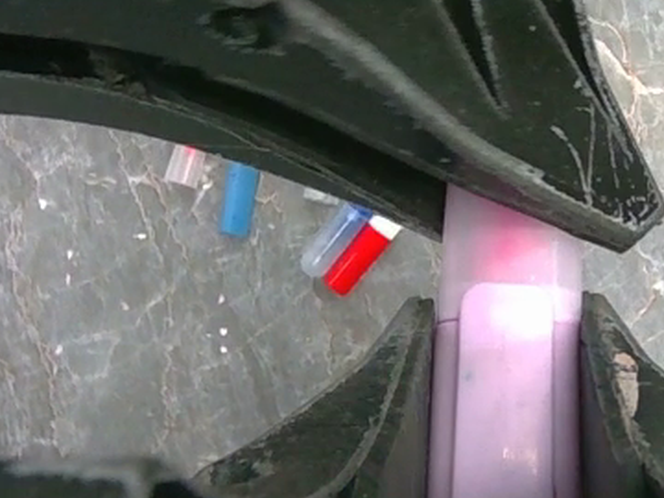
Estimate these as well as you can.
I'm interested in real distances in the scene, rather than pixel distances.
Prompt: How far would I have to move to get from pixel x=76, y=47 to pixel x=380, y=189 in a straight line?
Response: 5.0 cm

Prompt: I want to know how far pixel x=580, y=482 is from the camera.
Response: 11.2 cm

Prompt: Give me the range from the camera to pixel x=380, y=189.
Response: 12.9 cm

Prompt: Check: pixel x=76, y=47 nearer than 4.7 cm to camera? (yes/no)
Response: no

